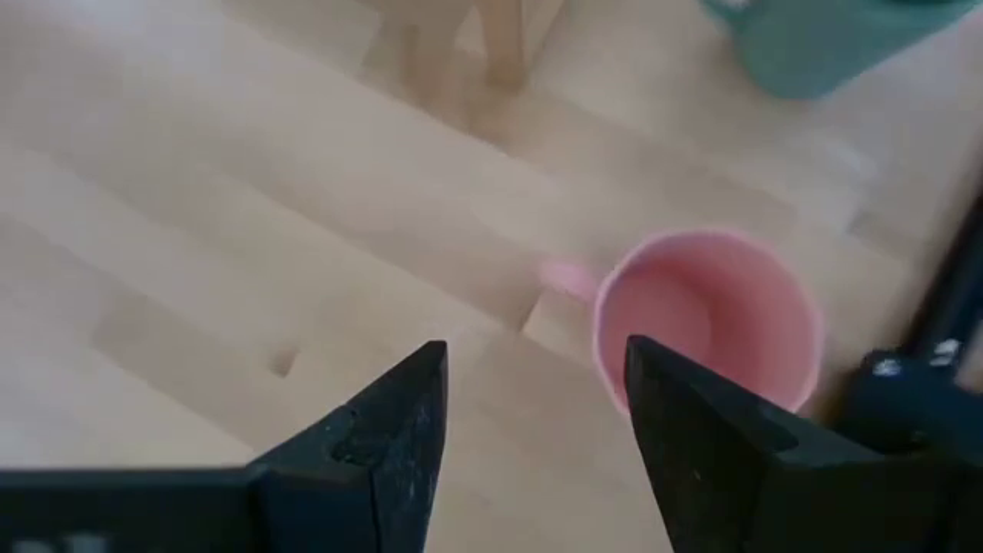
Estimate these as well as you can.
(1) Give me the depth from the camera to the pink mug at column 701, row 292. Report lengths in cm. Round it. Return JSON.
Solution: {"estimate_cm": 28}
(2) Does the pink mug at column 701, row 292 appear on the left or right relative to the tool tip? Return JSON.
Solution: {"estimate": "right"}
